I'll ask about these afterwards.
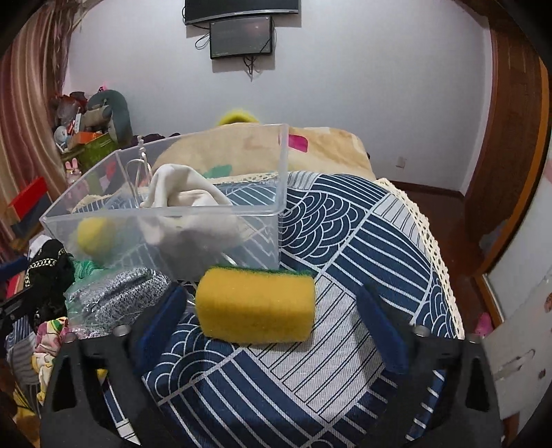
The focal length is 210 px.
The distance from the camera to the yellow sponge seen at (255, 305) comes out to ten centimetres.
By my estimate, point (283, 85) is one hundred seventeen centimetres from the camera.
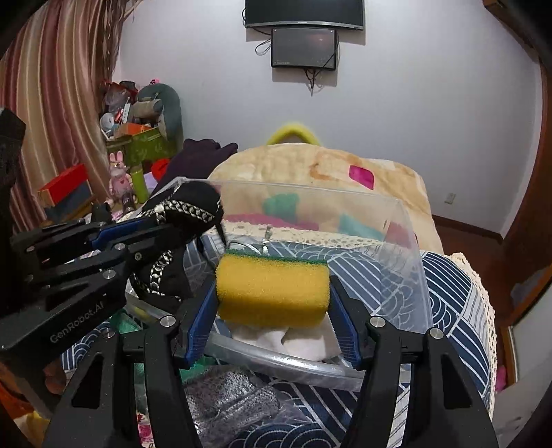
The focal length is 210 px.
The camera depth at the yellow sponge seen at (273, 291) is ten centimetres.
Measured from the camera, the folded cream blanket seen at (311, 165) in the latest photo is sixty-one centimetres away.
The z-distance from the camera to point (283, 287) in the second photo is ten centimetres.
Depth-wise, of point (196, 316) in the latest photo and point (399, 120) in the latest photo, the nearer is point (196, 316) in the latest photo.
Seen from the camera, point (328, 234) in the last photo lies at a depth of twenty-four centimetres.
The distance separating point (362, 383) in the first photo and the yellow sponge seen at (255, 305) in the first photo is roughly eight centimetres.
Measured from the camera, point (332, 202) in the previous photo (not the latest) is nineteen centimetres away.
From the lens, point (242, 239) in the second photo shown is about twenty-six centimetres away.
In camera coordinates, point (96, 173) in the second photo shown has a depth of one hundred twenty-five centimetres.
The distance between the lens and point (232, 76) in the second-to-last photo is one hundred fourteen centimetres.
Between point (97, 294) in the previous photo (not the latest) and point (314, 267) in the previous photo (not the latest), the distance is fifteen centimetres.
